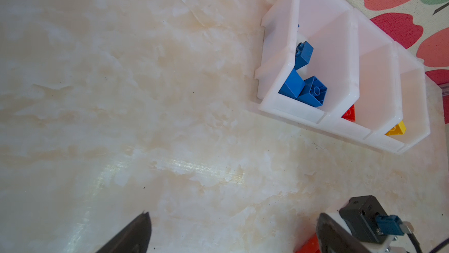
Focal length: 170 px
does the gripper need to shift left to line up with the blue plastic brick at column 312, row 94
Nope.

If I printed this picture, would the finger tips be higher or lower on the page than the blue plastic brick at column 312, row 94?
Lower.

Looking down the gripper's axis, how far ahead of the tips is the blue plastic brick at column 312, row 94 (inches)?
About 7.6 inches.

